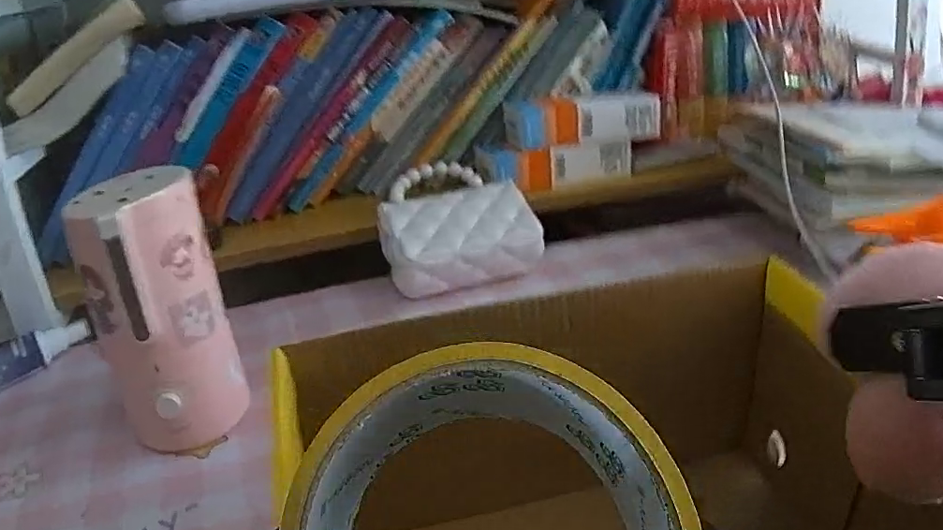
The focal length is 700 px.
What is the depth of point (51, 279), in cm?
55.4
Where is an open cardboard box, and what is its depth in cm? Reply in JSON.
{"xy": [730, 316], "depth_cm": 33.3}
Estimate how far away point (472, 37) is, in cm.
61.2
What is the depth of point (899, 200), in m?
0.499
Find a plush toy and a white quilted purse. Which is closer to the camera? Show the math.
Plush toy: pixel (918, 459), depth ≈ 15.8 cm
White quilted purse: pixel (459, 232), depth ≈ 54.9 cm
Compare the depths: 15.8 < 54.9
Answer: plush toy
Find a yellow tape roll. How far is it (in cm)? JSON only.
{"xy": [309, 515], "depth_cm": 12.0}
